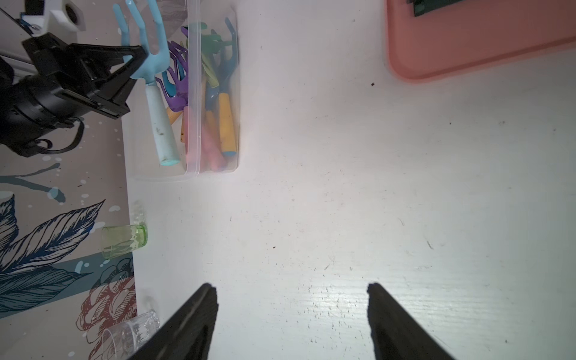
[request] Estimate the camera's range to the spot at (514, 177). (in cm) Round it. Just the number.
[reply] 18
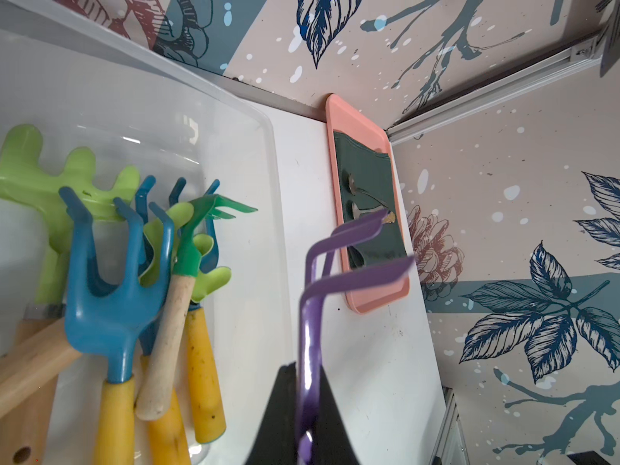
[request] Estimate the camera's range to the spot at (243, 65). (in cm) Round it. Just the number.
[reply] 34
